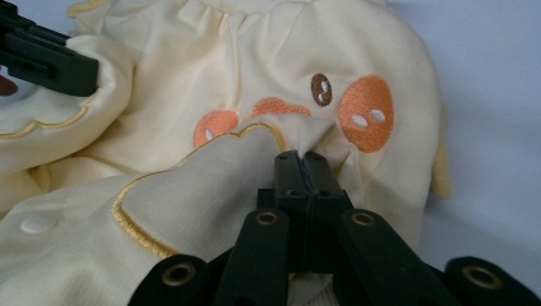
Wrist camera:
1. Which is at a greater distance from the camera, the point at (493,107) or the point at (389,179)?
the point at (493,107)
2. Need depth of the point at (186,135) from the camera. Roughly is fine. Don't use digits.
sixteen centimetres
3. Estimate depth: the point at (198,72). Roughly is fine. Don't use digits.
eighteen centimetres
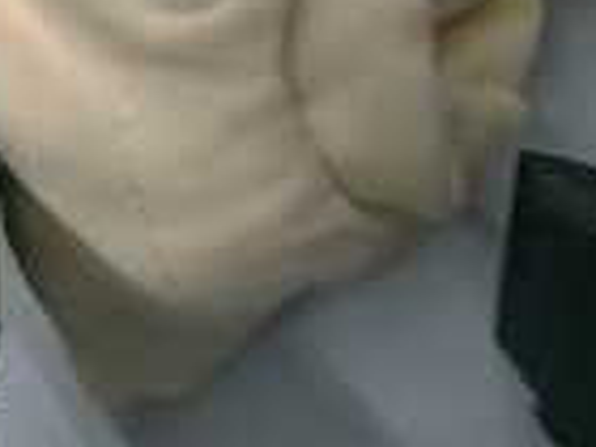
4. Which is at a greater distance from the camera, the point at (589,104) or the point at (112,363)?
the point at (589,104)
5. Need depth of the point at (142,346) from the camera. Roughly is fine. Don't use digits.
ten centimetres
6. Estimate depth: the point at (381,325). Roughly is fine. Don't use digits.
twelve centimetres
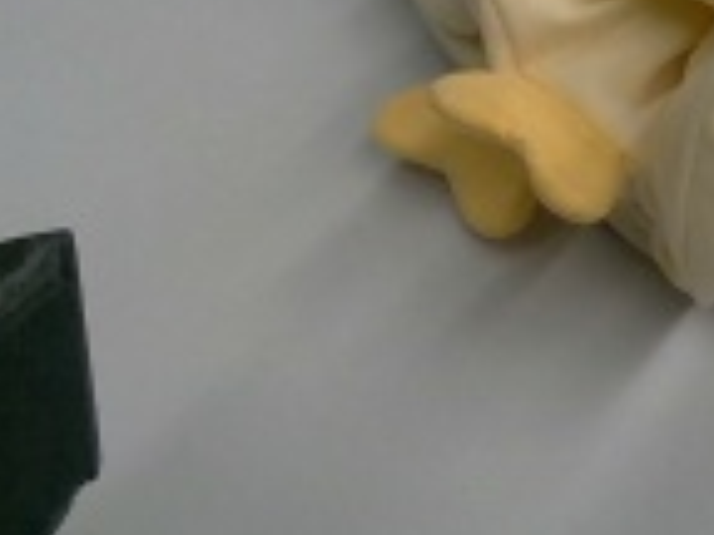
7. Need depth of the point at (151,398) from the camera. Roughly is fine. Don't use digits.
twenty-five centimetres
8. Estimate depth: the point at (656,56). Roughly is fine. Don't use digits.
twenty-three centimetres
